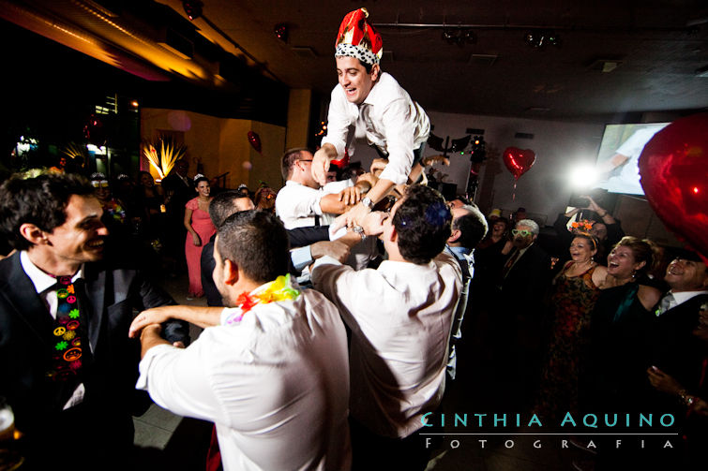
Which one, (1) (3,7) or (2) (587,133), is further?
(2) (587,133)

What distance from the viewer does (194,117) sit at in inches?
381

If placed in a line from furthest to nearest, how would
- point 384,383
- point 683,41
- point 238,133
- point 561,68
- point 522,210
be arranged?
point 238,133, point 522,210, point 561,68, point 683,41, point 384,383

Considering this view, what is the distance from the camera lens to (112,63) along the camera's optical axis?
25.5 feet

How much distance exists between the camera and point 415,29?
473 cm

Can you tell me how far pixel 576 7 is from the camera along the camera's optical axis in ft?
12.6

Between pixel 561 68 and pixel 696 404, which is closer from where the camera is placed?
pixel 696 404

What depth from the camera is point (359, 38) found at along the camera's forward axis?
1573 millimetres

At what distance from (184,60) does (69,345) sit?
7.46m

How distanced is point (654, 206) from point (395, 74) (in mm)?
6681

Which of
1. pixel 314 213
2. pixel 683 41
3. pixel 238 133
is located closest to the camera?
pixel 314 213

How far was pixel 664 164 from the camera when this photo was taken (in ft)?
3.80

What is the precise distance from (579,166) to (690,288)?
974 centimetres

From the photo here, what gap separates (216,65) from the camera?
258 inches

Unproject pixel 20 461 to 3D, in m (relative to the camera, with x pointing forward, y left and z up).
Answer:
(0.92, 1.04, -0.70)

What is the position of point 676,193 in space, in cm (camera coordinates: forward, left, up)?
(113, -123, 16)

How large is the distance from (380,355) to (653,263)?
2.83 meters

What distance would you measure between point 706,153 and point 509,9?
13.5ft

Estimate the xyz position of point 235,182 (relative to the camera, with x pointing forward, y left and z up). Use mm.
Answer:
(9883, 3921, 1774)

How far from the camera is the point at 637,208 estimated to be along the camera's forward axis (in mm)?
8398

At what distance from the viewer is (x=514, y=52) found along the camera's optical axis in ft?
17.2

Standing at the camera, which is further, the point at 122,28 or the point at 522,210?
the point at 522,210

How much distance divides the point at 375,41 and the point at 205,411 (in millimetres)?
1875
